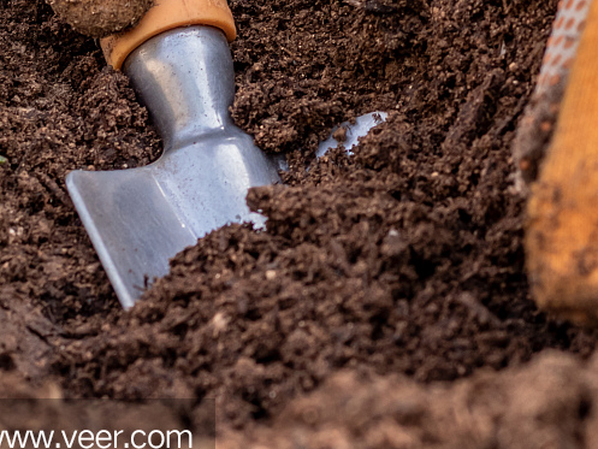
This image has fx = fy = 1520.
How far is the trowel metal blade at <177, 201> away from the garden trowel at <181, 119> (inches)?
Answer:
1in
